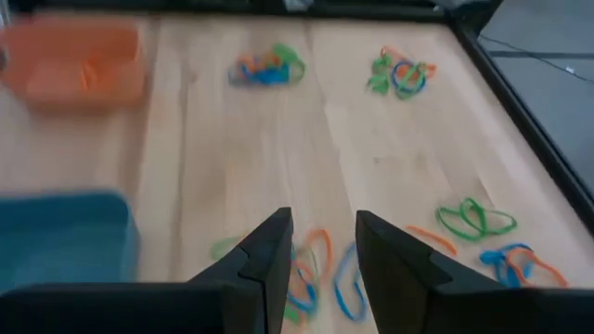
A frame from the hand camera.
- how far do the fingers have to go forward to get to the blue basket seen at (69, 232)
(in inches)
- The approach depth from the fingertips to the blue basket seen at (69, 232) is about 5.9 in.
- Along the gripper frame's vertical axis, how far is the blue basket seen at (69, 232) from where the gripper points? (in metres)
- The up/down move of the end effector in its own frame that lines it up with the blue basket seen at (69, 232) is 0.102 m down.
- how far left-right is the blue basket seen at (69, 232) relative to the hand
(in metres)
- Measured sideways from the fingers, the position of the blue basket seen at (69, 232) is 0.232 m left.
